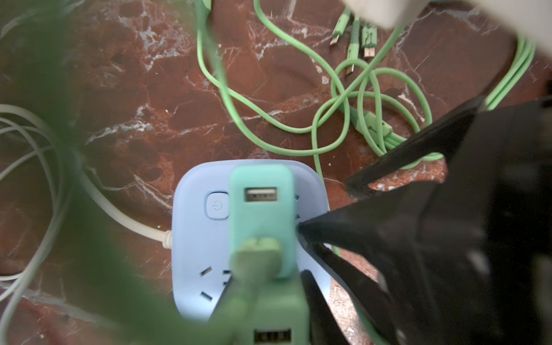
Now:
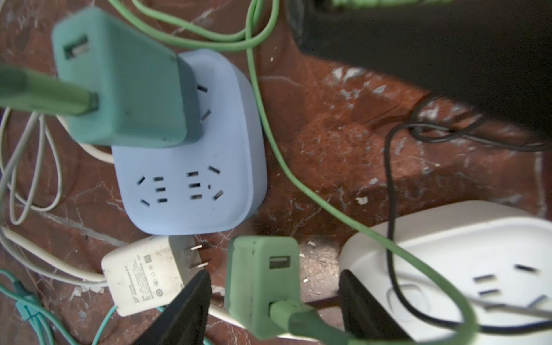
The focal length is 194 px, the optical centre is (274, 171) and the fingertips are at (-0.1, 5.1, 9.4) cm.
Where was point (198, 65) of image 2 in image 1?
[295, 177]
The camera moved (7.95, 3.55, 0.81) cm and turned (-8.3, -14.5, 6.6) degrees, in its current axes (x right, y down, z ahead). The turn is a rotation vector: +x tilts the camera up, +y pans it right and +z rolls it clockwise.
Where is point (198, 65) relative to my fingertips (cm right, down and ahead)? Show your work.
Match in image 1: (295, 177)
Lens distortion: small
Without the rotation = (295, 177) rotated by (8.3, 14.5, -6.6) degrees = (346, 143)
Parallax in x = 346 − 198 = 148 px
Pixels from centre = 346 − 274 = 72 px
Depth = (focal length × move right − pixels from centre × move ahead) ÷ parallax = (194 × 7.95 − 72 × 0.81) ÷ 148 = (1542.3 − 58.32) ÷ 148 = 1483.98 ÷ 148 = 10.0 cm
Right of the camera ≈ -3.9 cm
Down from the camera ≈ -5.1 cm
From the fingertips = (right, down, depth) − fingertips = (-3.9, -5.1, 10.0) − (-0.1, 5.1, 9.4) = (-3.8, -10.2, 0.6) cm
Is that point where the fingertips would close? no
